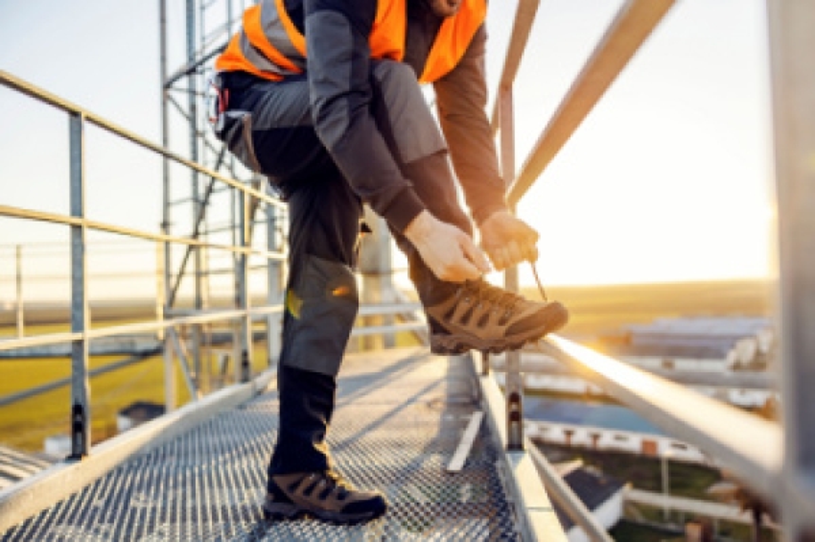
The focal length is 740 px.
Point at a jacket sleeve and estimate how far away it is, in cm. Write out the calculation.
Position in the image: (472, 131)
Edges: (478, 29), (482, 220)
Size in the image = sqrt((482 - 478)**2 + (220 - 29)**2) = 191 px
Actual size ~ 45.5 cm
Distance = focal length * actual size / size in the image = 740 * 45.5 / 191 = 176.3 cm
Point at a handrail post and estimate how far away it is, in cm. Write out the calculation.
Position in the image: (510, 277)
Edges: (507, 84), (515, 448)
Size in the image = sqrt((515 - 507)**2 + (448 - 84)**2) = 364 px
Actual size ~ 91.3 cm
Distance = focal length * actual size / size in the image = 740 * 91.3 / 364 = 185.6 cm
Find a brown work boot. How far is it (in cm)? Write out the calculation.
Position in the image: (489, 319)
Edges: (429, 322), (568, 315)
Size in the image = sqrt((568 - 429)**2 + (322 - 315)**2) = 139 px
Actual size ~ 26.8 cm
Distance = focal length * actual size / size in the image = 740 * 26.8 / 139 = 142.7 cm
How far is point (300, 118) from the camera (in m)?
1.497
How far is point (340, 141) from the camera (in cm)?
131.1
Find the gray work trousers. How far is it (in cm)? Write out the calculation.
Position in the image: (332, 232)
Edges: (307, 469), (376, 61)
Size in the image = sqrt((376 - 307)**2 + (469 - 61)**2) = 414 px
Actual size ~ 88.3 cm
Distance = focal length * actual size / size in the image = 740 * 88.3 / 414 = 157.8 cm
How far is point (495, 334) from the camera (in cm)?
138.6
